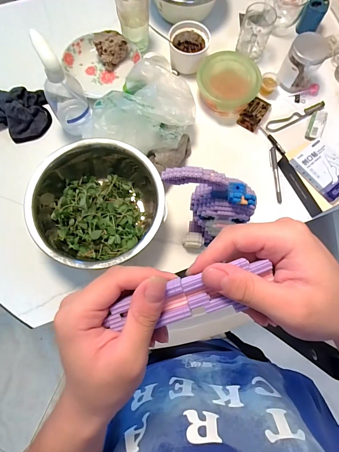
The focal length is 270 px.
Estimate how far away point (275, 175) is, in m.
0.63
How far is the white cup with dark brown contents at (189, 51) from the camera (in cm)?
68.0
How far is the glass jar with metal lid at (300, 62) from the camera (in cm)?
65.0
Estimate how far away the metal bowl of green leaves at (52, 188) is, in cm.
55.0
